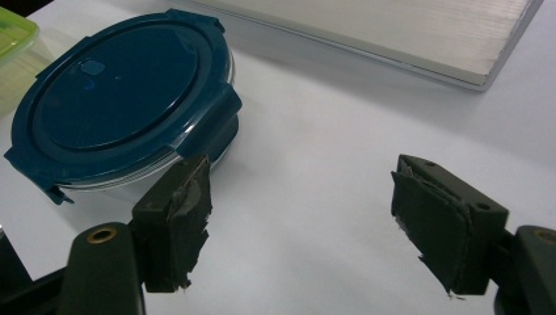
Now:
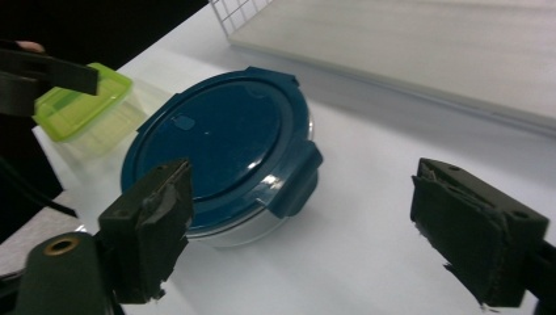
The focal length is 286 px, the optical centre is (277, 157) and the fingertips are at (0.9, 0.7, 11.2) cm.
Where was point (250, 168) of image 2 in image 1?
[161, 113]
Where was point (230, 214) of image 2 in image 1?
[137, 160]
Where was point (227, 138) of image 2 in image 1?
[139, 82]
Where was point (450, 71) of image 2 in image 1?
[377, 24]
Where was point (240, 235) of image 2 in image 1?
[149, 183]
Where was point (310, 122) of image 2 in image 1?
[229, 65]
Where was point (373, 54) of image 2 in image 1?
[303, 5]
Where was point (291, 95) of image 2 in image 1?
[212, 38]
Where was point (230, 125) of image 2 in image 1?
[143, 69]
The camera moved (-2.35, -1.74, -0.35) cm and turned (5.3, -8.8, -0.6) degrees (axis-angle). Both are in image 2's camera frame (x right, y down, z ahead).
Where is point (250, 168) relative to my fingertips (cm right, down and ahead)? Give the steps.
Match in image 1: (161, 113)
Lens distortion: small
With the camera's turn undone = (161, 113) rotated by (-5.3, 8.8, 0.6) degrees = (211, 140)
Parallax in x = 211 - 250 = -39 px
Pixels from centre = 211 - 277 = -66 px
Depth = (focal length × move right - pixels from centre × move ahead) / parallax = (286 × (-2.35) - (-66) × (-0.35)) / (-39) = (-672.1 - 23.1) / (-39) = -695.2 / (-39) = 17.8 cm
Right of the camera = (x - centre x) × depth / focal length = (250 - 277) × 17.8 / 286 = -1.7 cm
Down from the camera = (y - centre y) × depth / focal length = (168 - 157) × 17.8 / 286 = 0.7 cm
From the fingertips = (right, down, depth) - fingertips = (-1.7, 0.7, 17.8) - (0.9, 0.7, 11.2) = (-2.6, 0.0, 6.6) cm
Between the fingers? no
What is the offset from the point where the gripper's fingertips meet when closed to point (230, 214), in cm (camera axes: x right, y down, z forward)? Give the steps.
Match in image 1: (137, 160)
Lens distortion: small
With the camera's turn undone = (137, 160) rotated by (-5.3, 8.8, 0.6) degrees = (187, 184)
Parallax in x = 187 - 230 = -43 px
Pixels from centre = 187 - 277 = -90 px
Depth = (focal length × move right - pixels from centre × move ahead) / parallax = (286 × (-2.35) - (-90) × (-0.35)) / (-43) = (-672.1 - 31.5) / (-43) = -703.6 / (-43) = 16.4 cm
Right of the camera = (x - centre x) × depth / focal length = (230 - 277) × 16.4 / 286 = -2.7 cm
Down from the camera = (y - centre y) × depth / focal length = (214 - 157) × 16.4 / 286 = 3.3 cm
From the fingertips = (right, down, depth) - fingertips = (-2.7, 3.3, 16.4) - (0.9, 0.7, 11.2) = (-3.6, 2.6, 5.2) cm
Between the fingers? no
